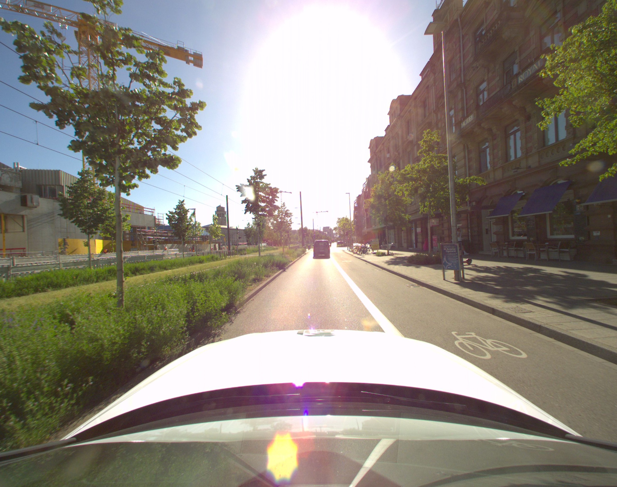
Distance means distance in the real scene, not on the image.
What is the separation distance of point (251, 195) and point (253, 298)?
29.4ft

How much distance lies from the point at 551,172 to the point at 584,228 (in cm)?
305

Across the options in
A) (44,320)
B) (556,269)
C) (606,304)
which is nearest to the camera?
(44,320)

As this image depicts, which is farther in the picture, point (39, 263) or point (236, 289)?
point (39, 263)

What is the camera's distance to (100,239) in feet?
101

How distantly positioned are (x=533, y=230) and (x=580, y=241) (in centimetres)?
214

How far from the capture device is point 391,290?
23.6 ft

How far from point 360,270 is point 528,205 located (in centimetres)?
903

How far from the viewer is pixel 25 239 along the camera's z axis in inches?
1075

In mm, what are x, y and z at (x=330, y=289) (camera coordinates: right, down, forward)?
(588, 1522, 7430)

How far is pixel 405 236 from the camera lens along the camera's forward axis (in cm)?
2861

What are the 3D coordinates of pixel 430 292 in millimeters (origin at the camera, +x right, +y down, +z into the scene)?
(3512, 1483, 6906)

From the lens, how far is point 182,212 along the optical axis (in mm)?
23168

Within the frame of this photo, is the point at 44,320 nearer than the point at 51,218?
Yes

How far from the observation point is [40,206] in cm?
2394

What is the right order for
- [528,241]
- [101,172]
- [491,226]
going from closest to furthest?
[101,172], [528,241], [491,226]

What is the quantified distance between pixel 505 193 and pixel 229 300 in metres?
16.5

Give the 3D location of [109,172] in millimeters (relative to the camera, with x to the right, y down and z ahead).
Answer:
(-3512, -1179, 3985)

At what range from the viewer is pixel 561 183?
34.6ft

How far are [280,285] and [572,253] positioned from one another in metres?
13.0

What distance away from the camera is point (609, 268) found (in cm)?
769

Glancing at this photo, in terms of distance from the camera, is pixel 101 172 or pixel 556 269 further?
pixel 556 269

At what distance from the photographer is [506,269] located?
893cm
